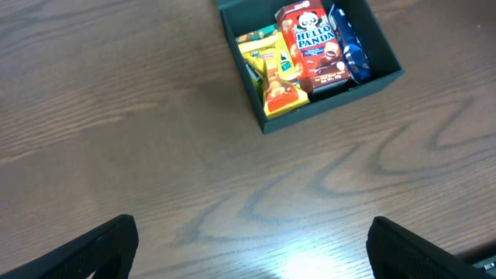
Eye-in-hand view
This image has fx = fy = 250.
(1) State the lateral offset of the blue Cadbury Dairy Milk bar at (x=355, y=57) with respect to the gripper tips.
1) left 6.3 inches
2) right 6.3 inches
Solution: 2
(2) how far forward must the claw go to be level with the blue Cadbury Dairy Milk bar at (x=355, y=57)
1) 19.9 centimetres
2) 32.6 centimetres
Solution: 2
